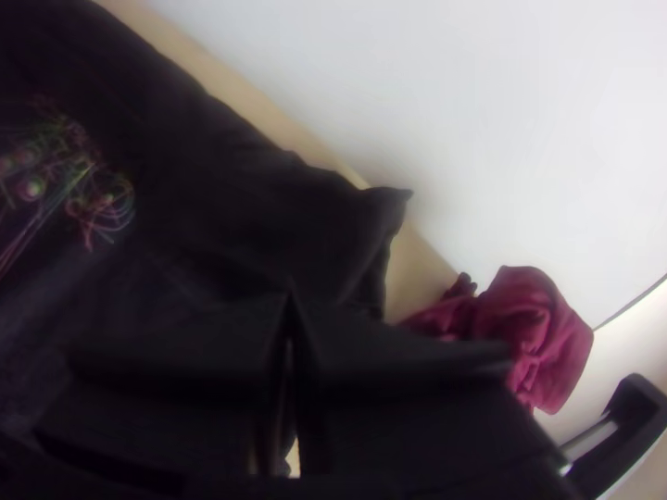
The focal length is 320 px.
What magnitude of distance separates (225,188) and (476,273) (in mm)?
497

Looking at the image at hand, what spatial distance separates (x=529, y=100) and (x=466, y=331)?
0.326 meters

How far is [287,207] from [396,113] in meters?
0.289

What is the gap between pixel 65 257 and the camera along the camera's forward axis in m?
0.121

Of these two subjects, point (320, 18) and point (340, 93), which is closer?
point (320, 18)

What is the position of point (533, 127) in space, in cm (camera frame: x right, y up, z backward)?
(29.7, 16.4, -37.1)

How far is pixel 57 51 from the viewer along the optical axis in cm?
15.4

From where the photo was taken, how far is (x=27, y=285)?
0.101 m

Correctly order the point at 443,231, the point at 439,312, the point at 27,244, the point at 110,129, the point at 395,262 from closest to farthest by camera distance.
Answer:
the point at 27,244 < the point at 110,129 < the point at 439,312 < the point at 395,262 < the point at 443,231

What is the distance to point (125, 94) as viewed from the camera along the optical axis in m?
0.182

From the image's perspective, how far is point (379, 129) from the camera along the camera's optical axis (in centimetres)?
45.1

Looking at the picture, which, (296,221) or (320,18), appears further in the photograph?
(320,18)

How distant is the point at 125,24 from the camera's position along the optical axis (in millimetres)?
240

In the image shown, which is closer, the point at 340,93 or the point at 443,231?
the point at 340,93

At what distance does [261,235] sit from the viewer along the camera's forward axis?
0.665ft

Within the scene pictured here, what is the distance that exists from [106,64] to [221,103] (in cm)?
11.6

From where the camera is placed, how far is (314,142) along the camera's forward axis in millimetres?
354

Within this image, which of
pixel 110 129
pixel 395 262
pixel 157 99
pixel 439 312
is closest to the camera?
pixel 110 129

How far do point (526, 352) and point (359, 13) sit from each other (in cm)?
44.3

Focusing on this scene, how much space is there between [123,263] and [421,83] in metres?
0.417

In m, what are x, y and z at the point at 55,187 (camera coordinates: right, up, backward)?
(-0.165, 0.033, -0.134)

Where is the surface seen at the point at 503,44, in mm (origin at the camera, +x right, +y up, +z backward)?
(241, 261, -316)

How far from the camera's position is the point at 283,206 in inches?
9.00
